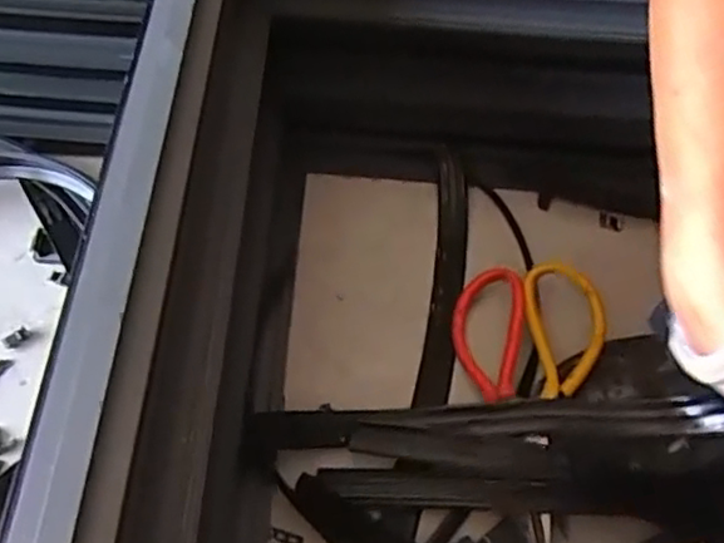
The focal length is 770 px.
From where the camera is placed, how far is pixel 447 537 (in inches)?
19.65

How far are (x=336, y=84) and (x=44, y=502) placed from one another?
36.7 centimetres

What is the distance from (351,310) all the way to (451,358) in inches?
3.10

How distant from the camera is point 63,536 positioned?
27.3 cm

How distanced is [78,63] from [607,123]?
41.3 cm

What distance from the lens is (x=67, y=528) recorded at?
275 mm

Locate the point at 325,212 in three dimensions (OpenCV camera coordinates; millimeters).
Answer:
(-30, -48, 599)

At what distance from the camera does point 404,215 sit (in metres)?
0.62

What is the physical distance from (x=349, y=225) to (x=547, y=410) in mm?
198

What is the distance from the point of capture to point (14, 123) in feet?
2.05

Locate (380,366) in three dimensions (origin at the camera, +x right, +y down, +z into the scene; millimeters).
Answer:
(12, 66, 563)

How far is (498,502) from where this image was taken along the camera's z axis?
494 mm

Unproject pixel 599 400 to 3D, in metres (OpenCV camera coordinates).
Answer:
(0.150, 0.080, 0.513)

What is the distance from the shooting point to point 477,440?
1.685 ft

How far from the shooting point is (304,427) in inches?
20.05

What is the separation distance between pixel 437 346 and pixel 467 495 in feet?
0.35

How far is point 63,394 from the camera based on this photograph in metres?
0.30
